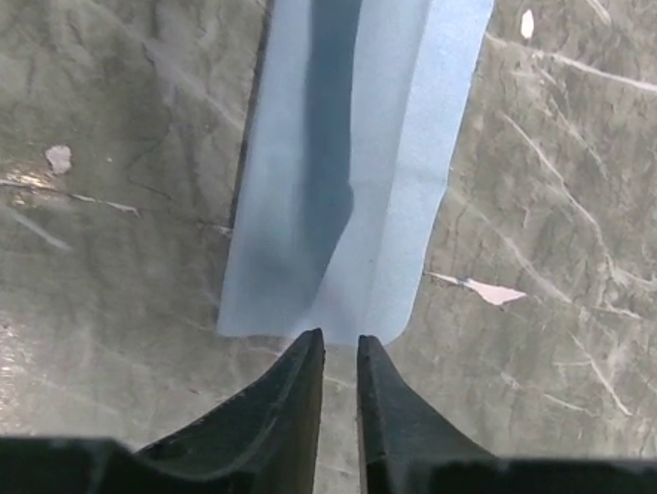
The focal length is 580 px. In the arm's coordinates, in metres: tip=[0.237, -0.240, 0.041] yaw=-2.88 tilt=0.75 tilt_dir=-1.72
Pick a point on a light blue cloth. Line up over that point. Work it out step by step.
Light blue cloth: pixel (384, 0)
Going straight down, the gripper lands at: (308, 315)
Error right in the picture ≈ 0.021 m
Error up in the picture ≈ 0.092 m
Picture right, in the arm's axes = (cos(yaw), sin(yaw)) = (cos(-2.88), sin(-2.88)) = (-0.966, -0.259)
Picture up, in the arm's axes = (-sin(yaw), cos(yaw)) = (0.259, -0.966)
Move = error right × picture right + error up × picture up = 0.021 × (-0.966, -0.259) + 0.092 × (0.259, -0.966) = (0.004, -0.094) m
New position = tip + move = (0.237, -0.240) + (0.004, -0.094) = (0.241, -0.334) m
Length of the move = √(0.004² + (-0.094)²) = 0.094 m
Lined up to begin with (within 0.02 m)? 0.094 ≥ 0.02, so no
